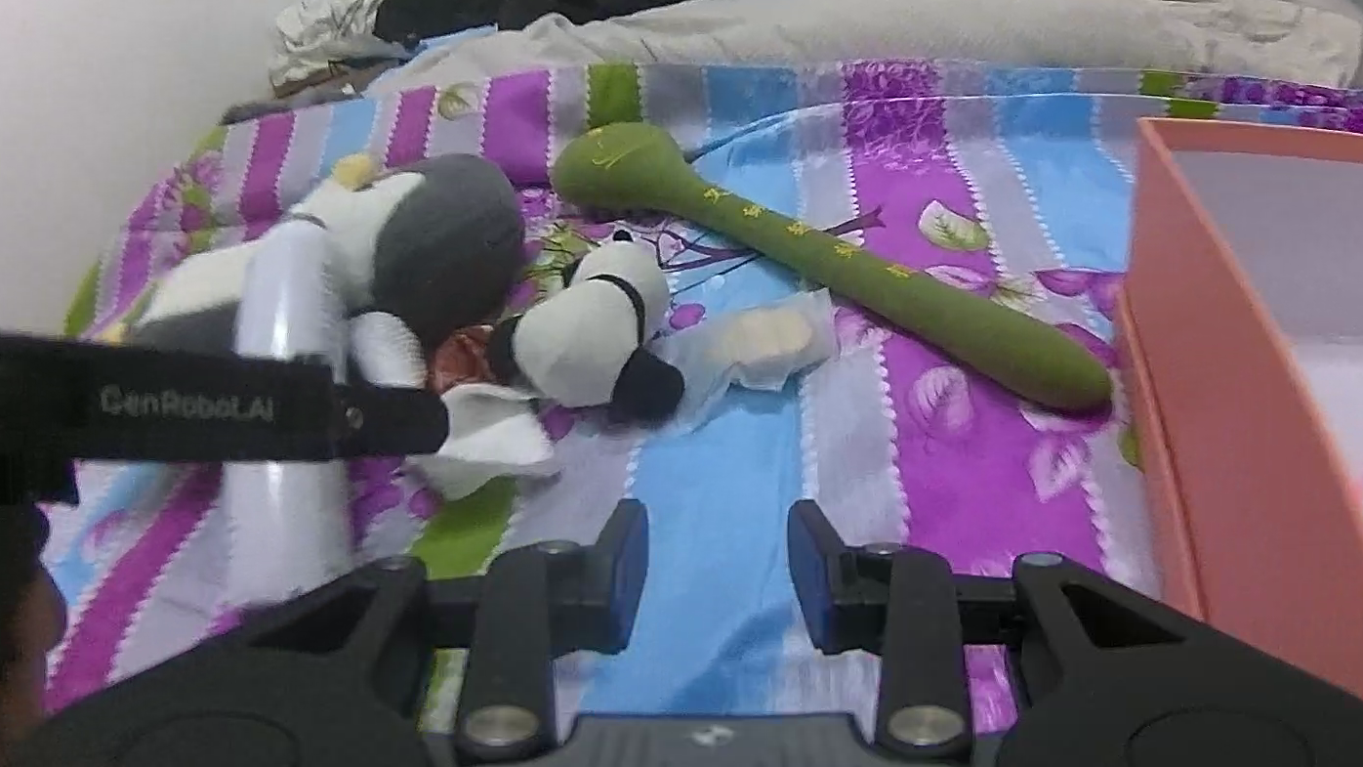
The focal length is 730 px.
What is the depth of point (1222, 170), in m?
0.26
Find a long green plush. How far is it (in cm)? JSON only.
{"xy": [619, 164], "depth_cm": 52.2}
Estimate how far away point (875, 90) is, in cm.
54.7
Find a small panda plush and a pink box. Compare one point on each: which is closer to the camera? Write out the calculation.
Small panda plush: at (576, 345), depth ≈ 32.9 cm
Pink box: at (1302, 306), depth ≈ 27.8 cm
Depths: 27.8 < 32.9
Closer: pink box
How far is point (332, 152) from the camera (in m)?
0.66
